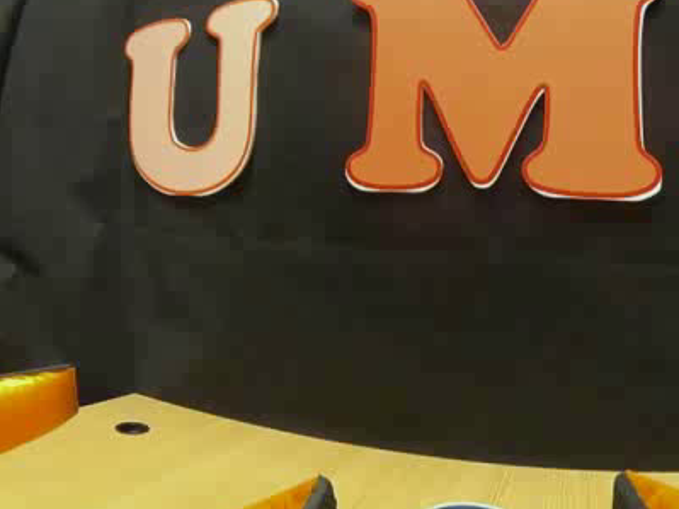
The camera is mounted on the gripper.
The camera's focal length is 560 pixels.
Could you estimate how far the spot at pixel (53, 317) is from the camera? ~86.5 centimetres
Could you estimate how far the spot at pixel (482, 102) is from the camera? ~59.3 centimetres
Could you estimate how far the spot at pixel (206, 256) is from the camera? ~81.3 centimetres
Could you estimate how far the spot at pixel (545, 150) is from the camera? ~57.4 centimetres
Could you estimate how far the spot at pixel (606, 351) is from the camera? ~59.4 centimetres
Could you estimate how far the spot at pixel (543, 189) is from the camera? ~58.5 centimetres
